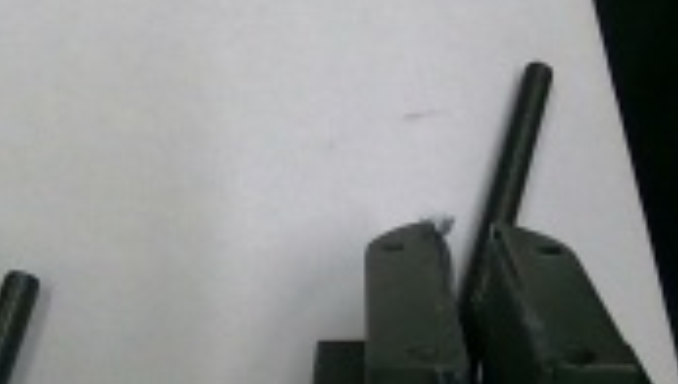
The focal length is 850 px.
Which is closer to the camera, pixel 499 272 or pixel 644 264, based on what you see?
pixel 499 272

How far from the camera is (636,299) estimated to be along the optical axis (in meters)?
0.121

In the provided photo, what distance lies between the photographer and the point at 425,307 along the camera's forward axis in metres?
0.085

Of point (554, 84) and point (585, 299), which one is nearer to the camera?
point (585, 299)

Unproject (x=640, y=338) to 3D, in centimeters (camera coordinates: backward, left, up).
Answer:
(-11.8, -4.3, -2.1)

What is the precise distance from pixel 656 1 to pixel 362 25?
0.441ft

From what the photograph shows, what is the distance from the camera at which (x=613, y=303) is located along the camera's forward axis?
0.121 m

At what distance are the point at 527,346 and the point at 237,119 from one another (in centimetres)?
6.8

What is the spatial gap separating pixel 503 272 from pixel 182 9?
0.076 m

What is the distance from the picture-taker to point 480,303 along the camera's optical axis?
0.098 meters

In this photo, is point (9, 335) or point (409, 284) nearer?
point (409, 284)

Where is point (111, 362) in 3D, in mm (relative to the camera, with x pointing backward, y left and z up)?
(-115, 30, -23)

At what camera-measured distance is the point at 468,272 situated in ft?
0.365

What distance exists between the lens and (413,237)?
104 millimetres

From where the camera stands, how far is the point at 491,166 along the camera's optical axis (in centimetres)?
13.0

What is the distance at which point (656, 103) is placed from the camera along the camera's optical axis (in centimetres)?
22.6

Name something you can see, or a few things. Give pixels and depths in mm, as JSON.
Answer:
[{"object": "thin black chopstick", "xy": [515, 154], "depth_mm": 129}]

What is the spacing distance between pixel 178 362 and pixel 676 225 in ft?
0.471
